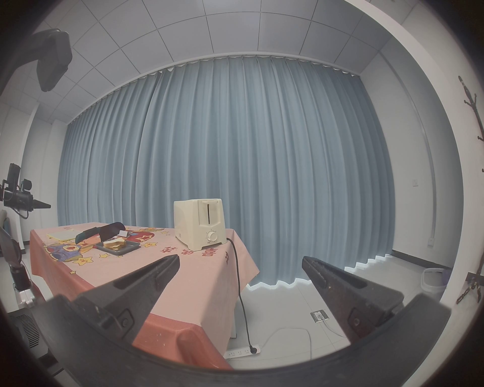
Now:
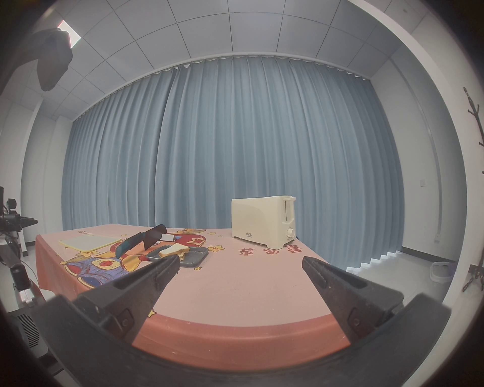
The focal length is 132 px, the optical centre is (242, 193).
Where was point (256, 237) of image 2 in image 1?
[182, 238]
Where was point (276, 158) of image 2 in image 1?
[248, 159]
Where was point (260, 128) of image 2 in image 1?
[235, 129]
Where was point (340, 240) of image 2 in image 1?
[318, 244]
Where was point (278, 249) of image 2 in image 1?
[194, 251]
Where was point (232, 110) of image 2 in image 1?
[208, 112]
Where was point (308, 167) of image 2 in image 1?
[283, 168]
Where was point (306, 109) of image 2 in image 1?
[284, 107]
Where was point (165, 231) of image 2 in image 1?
[123, 228]
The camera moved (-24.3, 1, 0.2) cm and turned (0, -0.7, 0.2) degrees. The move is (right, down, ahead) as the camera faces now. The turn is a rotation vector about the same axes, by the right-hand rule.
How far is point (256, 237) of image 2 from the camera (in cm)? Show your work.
Same point in image 1: (182, 238)
Lens distortion: too large to triangulate
Depth ≈ 41.4 cm
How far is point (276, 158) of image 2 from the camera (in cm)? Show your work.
Same point in image 1: (248, 159)
Lens distortion: small
Corrected for the turn = (248, 159) rotated by (0, 0.7, -0.2) degrees = (249, 159)
Parallax in x = 249 - 276 = -27 px
Pixels from centre = 249 - 242 = 7 px
Depth = (focal length * move right - pixels from centre * move ahead) / parallax = (132 * (-24.3) - 7 * 0.2) / (-27) = (-3207.6 - 1.4) / (-27) = -3209 / (-27) = 118.9 cm
